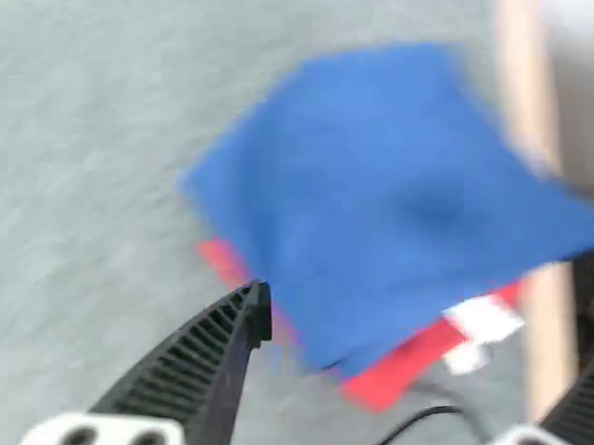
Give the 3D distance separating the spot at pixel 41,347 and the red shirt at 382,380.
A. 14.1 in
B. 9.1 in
B
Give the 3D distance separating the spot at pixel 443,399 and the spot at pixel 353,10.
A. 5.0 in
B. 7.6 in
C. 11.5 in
C
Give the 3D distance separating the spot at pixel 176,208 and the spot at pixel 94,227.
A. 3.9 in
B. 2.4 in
B
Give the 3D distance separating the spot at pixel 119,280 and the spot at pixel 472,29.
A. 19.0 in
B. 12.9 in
B
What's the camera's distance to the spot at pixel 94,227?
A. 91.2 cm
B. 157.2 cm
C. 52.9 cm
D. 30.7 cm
D
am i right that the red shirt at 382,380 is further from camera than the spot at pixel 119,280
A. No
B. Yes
A
